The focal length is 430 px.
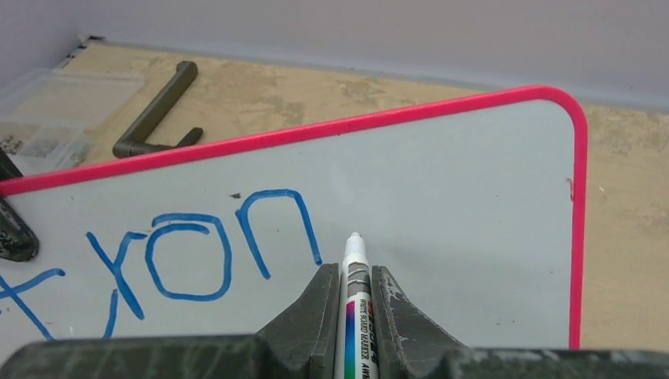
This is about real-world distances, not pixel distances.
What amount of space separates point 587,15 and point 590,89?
0.336 feet

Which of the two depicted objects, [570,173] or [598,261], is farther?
[598,261]

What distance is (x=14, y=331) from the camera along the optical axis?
212 millimetres

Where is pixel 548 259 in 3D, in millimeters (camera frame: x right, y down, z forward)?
(111, 36, 215)

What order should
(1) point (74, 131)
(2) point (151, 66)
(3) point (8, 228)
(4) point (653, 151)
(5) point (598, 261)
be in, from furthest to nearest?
1. (2) point (151, 66)
2. (1) point (74, 131)
3. (4) point (653, 151)
4. (5) point (598, 261)
5. (3) point (8, 228)

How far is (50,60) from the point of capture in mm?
791

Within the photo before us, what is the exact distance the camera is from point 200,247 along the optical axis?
0.21 metres

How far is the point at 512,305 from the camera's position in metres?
0.22

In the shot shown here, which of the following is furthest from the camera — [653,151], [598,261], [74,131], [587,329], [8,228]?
[74,131]

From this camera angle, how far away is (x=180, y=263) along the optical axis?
8.17 inches

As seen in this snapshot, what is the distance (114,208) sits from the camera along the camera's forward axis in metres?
0.20

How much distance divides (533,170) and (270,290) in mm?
141

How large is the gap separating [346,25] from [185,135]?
270 millimetres

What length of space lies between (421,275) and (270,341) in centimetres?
14.8

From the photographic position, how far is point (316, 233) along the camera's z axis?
207mm

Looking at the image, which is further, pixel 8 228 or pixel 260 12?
pixel 260 12

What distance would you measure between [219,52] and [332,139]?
600 millimetres

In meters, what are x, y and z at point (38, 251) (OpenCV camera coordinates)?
(-0.132, 0.028, 0.201)

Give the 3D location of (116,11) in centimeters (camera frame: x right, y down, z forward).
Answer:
(-36.5, -29.8, 75.5)

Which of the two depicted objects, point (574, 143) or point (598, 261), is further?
point (598, 261)

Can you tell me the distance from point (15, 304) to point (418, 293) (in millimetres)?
192

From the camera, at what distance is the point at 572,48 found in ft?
1.74

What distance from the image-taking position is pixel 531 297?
0.22 meters
